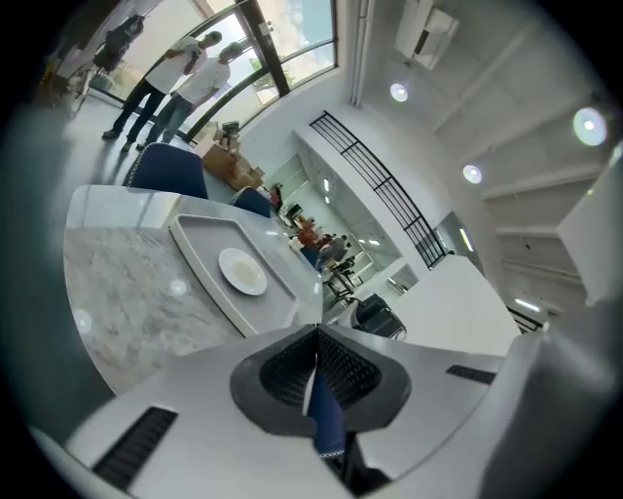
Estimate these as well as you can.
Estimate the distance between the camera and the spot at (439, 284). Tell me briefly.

Roughly 9.7 feet from the viewpoint.

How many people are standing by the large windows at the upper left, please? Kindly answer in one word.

Two

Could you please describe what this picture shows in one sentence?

A fisheye view from a gripper shows a marble-patterned table with a grey tray and a round white dish on it, in a bright, high-ceilinged room with people in the background.

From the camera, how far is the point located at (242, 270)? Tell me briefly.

Approximately 1.3 feet.

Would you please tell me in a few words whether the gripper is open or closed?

It looks nearly closed.

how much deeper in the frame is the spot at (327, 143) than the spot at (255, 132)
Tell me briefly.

Roughly 2.6 feet farther from the camera.

